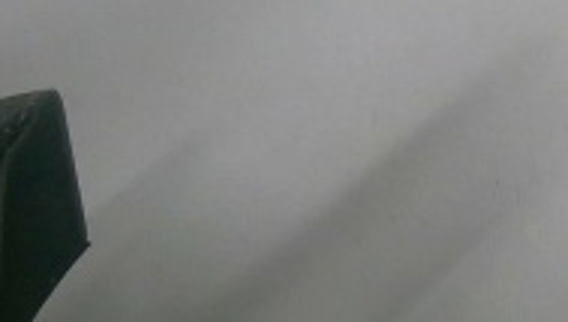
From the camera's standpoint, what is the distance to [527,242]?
0.132 meters

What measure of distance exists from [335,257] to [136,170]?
1.56 inches

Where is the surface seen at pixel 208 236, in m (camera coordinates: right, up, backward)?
(-0.013, -0.014, -0.122)

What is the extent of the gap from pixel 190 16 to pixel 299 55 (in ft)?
0.069

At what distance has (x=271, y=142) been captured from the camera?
125 millimetres

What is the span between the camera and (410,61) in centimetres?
13.0

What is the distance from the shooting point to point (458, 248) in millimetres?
129

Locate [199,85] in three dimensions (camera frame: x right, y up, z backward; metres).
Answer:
(-0.015, 0.014, -0.123)

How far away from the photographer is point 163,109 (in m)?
0.122

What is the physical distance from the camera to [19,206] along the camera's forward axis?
0.257 feet

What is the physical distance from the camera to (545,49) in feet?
0.446

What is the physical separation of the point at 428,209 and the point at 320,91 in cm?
3.2

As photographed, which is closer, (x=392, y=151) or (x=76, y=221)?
(x=76, y=221)

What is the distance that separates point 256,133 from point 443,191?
3.9 centimetres

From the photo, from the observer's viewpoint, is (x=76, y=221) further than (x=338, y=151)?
No

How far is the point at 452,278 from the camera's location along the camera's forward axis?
0.129 meters

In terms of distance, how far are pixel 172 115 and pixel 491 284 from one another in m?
0.071

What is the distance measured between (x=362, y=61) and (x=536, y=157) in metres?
0.043

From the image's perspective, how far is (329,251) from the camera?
0.410 ft

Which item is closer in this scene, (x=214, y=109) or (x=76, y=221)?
(x=76, y=221)

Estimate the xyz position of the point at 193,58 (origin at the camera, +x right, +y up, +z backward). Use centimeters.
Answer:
(-1.6, 1.9, -12.3)
